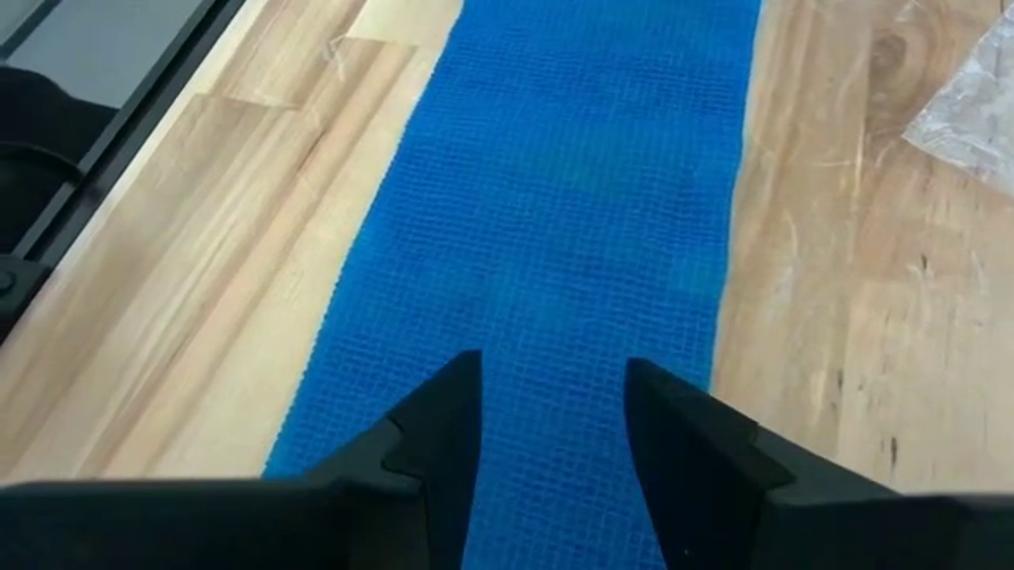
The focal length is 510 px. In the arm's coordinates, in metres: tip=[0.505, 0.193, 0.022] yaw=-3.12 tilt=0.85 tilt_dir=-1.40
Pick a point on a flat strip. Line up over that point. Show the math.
Flat strip: pixel (553, 285)
Spot straight below the gripper: (563, 394)
Error right in the picture ~ -0.001 m
Error up in the picture ~ 0.028 m
Picture right, in the arm's axes = (cos(yaw), sin(yaw)) = (cos(-3.12), sin(-3.12)) = (-1.000, -0.022)
Picture up, in the arm's axes = (-sin(yaw), cos(yaw)) = (0.022, -1.000)
Move = error right * picture right + error up * picture up = -0.001 * (-1.000, -0.022) + 0.028 * (0.022, -1.000) = (0.002, -0.028) m
Target = tip + move = (0.505, 0.193) + (0.002, -0.028) = (0.507, 0.165) m
Length of the move = sqrt(0.002**2 + (-0.028)**2) = 0.028 m
Lined up already (within 0.02 m)? 0.028 >= 0.02, so no
